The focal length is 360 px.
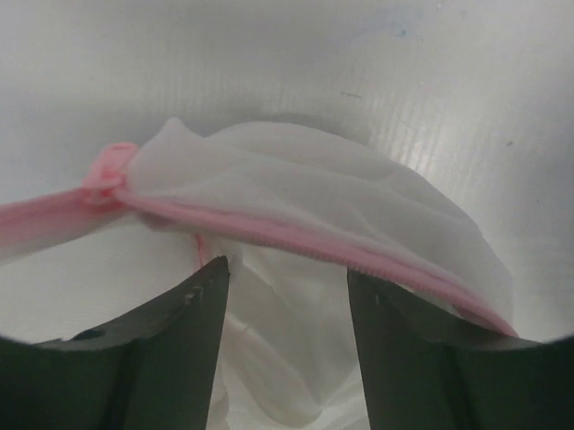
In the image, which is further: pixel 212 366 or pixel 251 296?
pixel 251 296

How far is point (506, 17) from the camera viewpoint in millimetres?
168

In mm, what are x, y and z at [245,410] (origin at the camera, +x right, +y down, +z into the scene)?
(-28, 131, 238)

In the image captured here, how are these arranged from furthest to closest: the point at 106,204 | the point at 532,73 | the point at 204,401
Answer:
the point at 106,204
the point at 532,73
the point at 204,401

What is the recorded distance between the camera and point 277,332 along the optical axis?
0.22 meters

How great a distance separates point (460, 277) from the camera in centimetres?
20.4

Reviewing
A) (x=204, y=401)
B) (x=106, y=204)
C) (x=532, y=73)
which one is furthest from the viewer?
(x=106, y=204)

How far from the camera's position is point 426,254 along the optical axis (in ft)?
0.66

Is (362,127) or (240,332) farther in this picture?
(240,332)

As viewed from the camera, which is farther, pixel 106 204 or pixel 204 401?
pixel 106 204

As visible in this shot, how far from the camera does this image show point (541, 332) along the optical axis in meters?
0.21

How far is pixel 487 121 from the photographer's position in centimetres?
18.2

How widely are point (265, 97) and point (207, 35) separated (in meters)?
0.04

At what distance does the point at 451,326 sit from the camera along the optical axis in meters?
0.08

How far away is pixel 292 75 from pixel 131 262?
0.14 meters

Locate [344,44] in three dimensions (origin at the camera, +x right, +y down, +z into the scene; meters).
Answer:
(0.028, -0.084, 0.178)

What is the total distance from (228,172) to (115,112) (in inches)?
2.71

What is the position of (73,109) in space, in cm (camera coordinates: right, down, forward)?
(-11.7, -5.8, 19.8)

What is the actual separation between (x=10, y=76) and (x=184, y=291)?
0.588ft

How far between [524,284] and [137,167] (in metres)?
0.23

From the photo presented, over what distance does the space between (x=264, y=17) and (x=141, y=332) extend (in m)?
0.16

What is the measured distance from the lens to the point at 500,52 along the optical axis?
173 millimetres

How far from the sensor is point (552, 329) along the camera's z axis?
0.694 feet
